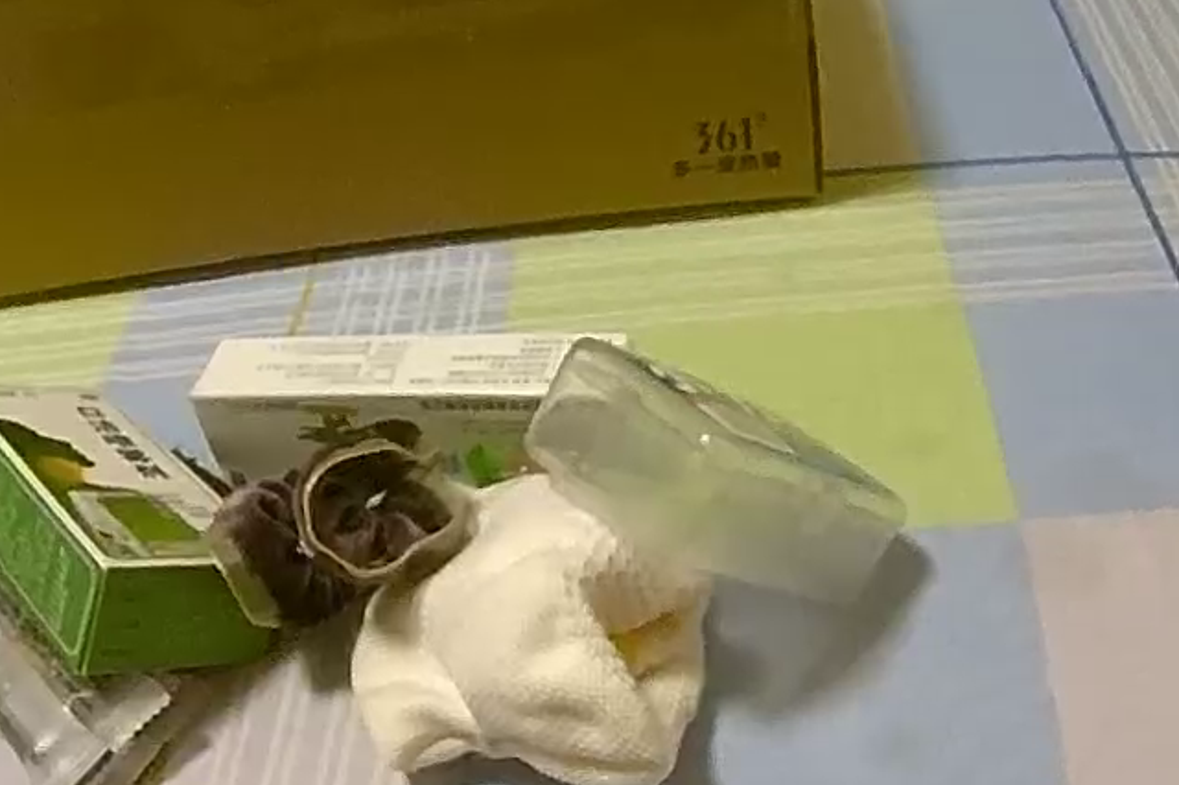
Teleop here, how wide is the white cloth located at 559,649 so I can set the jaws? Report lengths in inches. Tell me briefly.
In reality, the white cloth located at 559,649 is 3.2 inches wide.
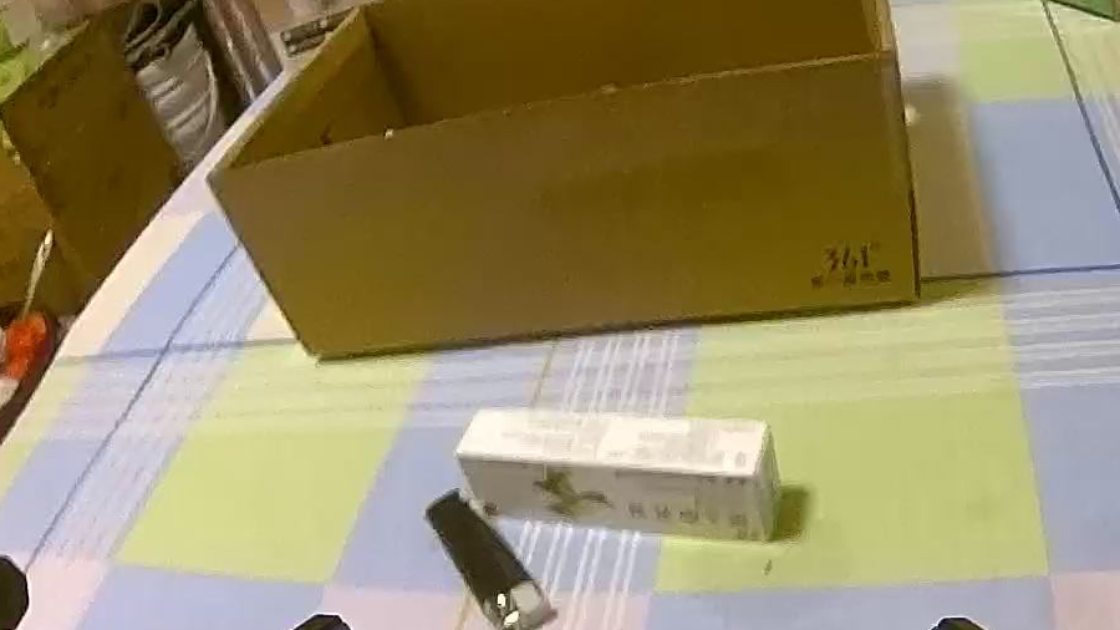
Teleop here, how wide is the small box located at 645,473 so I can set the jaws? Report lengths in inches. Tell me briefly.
In reality, the small box located at 645,473 is 1.7 inches wide.
